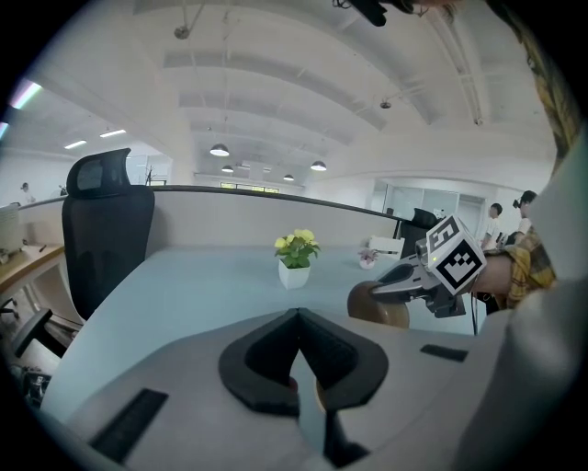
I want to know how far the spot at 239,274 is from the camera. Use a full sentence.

The range from the camera to the spot at 239,274 is 38.9 cm.

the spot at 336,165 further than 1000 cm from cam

No

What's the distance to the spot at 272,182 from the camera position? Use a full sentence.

The spot at 272,182 lies at roughly 527.2 cm from the camera.

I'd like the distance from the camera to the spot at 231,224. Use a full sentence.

Looking through the camera, the spot at 231,224 is about 57.6 cm away.

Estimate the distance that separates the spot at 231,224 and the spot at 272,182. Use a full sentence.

Going straight from the spot at 231,224 to the spot at 272,182 covers 521.7 cm.

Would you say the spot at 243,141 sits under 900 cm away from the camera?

Yes

